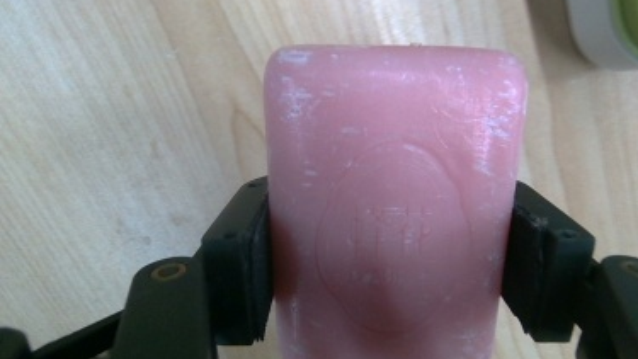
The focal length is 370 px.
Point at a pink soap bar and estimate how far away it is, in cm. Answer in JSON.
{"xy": [393, 119], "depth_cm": 6.3}
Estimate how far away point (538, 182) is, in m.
0.148
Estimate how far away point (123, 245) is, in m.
0.137
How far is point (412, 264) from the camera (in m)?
0.069
